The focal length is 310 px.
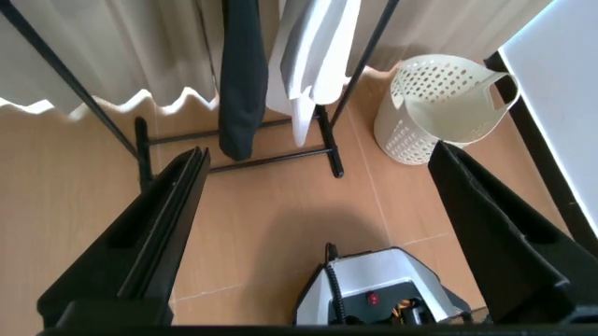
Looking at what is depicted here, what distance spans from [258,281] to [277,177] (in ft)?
1.315

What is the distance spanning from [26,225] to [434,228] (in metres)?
1.503

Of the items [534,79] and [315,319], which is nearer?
[315,319]

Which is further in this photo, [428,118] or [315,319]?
[428,118]

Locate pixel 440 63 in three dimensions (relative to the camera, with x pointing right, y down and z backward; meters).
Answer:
(0.569, -0.413, -1.191)

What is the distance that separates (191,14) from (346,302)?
0.954m

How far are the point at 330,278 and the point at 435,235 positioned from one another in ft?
1.780

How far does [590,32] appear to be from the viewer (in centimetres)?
109.3

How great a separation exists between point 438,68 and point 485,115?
25.9cm

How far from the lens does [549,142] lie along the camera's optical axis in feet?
4.254

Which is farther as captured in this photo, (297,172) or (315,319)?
(297,172)

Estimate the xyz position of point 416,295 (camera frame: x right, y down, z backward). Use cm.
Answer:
(36.6, 39.1, -92.2)

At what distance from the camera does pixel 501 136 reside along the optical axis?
1.410 m

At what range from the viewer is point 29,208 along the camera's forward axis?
1050mm

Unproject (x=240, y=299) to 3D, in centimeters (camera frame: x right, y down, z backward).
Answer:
(-19.3, 45.1, -103.5)

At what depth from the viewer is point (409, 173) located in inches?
51.50

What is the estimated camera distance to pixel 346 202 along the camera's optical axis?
122.3cm

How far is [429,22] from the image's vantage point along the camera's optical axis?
117.5cm

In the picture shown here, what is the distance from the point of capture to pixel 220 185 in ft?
3.899

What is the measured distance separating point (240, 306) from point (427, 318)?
0.595 m

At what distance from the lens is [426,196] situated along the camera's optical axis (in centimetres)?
127.5
